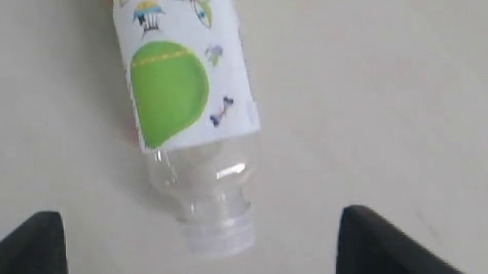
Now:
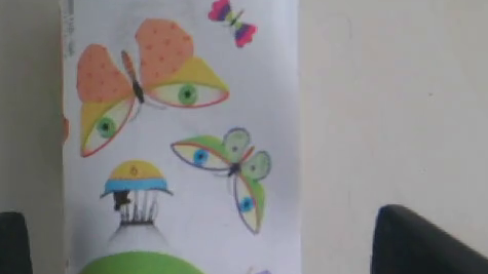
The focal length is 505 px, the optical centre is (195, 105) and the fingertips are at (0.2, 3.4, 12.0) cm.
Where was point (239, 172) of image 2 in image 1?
out of view
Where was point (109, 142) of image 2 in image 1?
out of view
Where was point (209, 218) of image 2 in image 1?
[184, 22]
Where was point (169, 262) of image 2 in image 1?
[168, 44]
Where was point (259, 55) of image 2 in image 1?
out of view
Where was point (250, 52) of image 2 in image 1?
out of view
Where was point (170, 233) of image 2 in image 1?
[167, 32]
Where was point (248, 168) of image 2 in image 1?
out of view
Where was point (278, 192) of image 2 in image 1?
[218, 7]
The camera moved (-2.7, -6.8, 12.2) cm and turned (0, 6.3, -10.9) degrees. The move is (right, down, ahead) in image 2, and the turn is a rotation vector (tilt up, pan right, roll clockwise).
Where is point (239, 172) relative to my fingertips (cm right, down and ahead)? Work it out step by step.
Match in image 1: out of view, so can't triangulate
Estimated depth ≈ 11.7 cm
Right of the camera = (x − centre x) × depth / focal length = (239 − 195) × 11.7 / 505 = 1.0 cm
Down from the camera = (y − centre y) × depth / focal length = (172 − 105) × 11.7 / 505 = 1.6 cm
Offset = (right, down, depth) − fingertips = (1.0, 1.6, 11.7) − (0.2, 3.4, 12.0) = (0.8, -1.8, -0.3) cm
Would closing now pinch that exact spot? no
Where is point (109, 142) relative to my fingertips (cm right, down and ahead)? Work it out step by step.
Match in image 1: out of view, so can't triangulate
Estimated depth ≈ 11.5 cm
Right of the camera = (x − centre x) × depth / focal length = (109 − 195) × 11.5 / 505 = -2.0 cm
Down from the camera = (y − centre y) × depth / focal length = (142 − 105) × 11.5 / 505 = 0.8 cm
Offset = (right, down, depth) − fingertips = (-2.0, 0.8, 11.5) − (0.2, 3.4, 12.0) = (-2.2, -2.6, -0.5) cm
Would closing now pinch that exact spot? no
